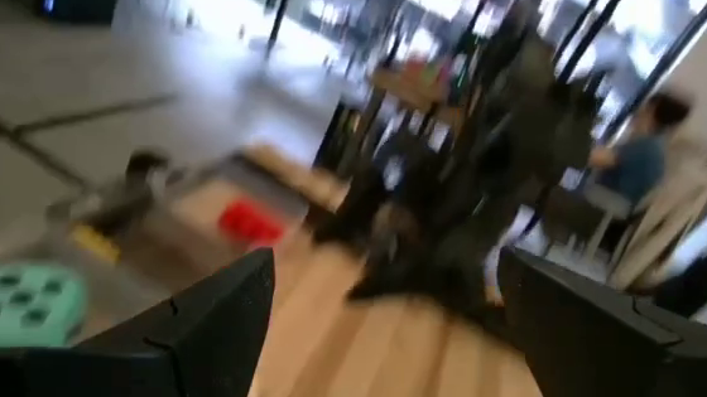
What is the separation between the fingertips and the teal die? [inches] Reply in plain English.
The fingertips are 14.6 inches from the teal die.

